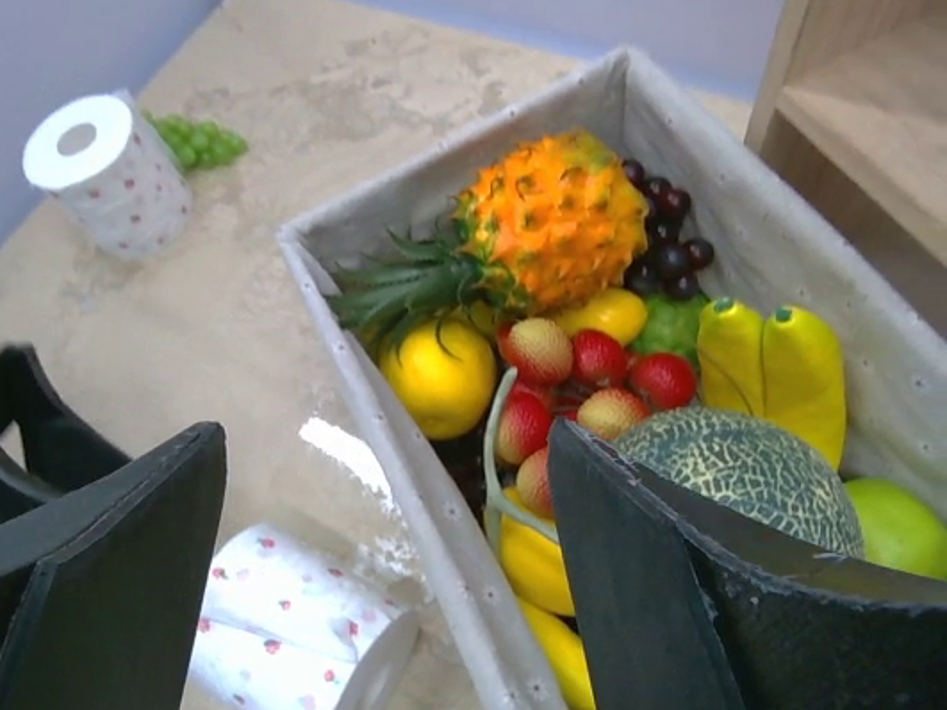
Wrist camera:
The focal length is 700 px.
Suppose a bug flipped the camera feed horizontally. Would the bare white roll located at (97, 154) then show up to the left or right of the cream-wrapped paper towel roll located at (302, 648)?
right
Told to pick the object farther left in the photo, which should the robot choose: the bare white roll located at (97, 154) or the cream-wrapped paper towel roll located at (302, 648)?
the bare white roll
After rotating the image 180 degrees, would the bare white roll located at (97, 154) be shown lower than the cream-wrapped paper towel roll located at (302, 648)?
yes
